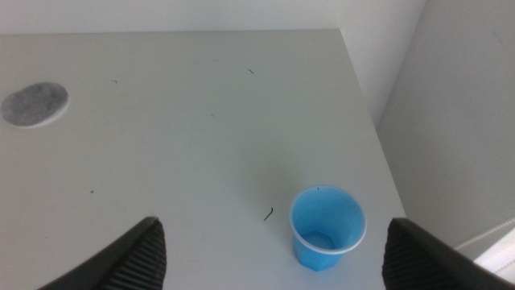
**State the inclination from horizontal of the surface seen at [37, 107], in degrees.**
1°

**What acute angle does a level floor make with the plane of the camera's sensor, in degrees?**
39°

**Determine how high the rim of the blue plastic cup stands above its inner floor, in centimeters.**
7.2 centimeters

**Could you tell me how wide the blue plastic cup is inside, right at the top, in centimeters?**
6.2 centimeters

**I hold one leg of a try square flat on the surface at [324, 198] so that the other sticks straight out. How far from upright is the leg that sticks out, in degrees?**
81°

